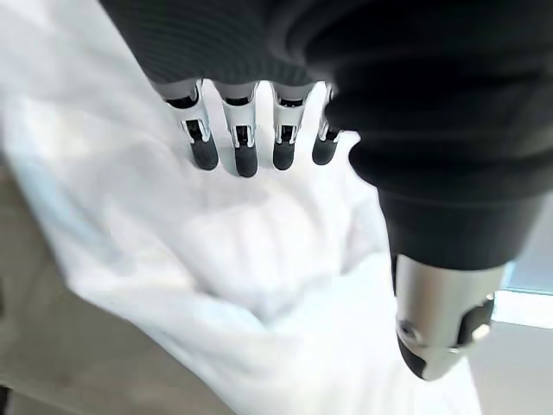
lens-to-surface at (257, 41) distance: 6.1 centimeters
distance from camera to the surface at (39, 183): 13.0 centimeters
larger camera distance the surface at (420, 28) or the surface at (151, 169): the surface at (151, 169)
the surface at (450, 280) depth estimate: 6.3 centimeters
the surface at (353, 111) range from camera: 5.7 centimeters
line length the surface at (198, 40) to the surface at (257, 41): 1.5 centimeters
